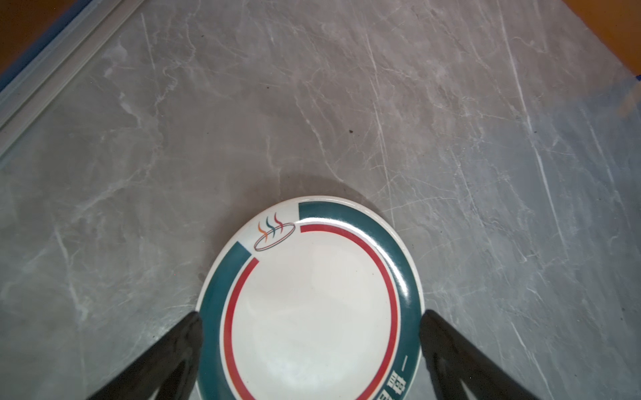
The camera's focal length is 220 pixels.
Does the white plate near (311,312) appear closer to the camera than pixel (515,368) in this picture? Yes or no? Yes.
Depth-wise, which is further back, pixel (336,26) or pixel (363,217)? Tell me briefly. Pixel (336,26), it's more distant.
Quick one: depth of pixel (425,356), in m? Tell me briefly. Roughly 0.094 metres.
Pixel (523,352) nearer to the lens than pixel (236,263)? Yes or no? No.
Depth estimate for pixel (431,271), please. In m, please. Tell me briefly. I'd estimate 0.218 metres.
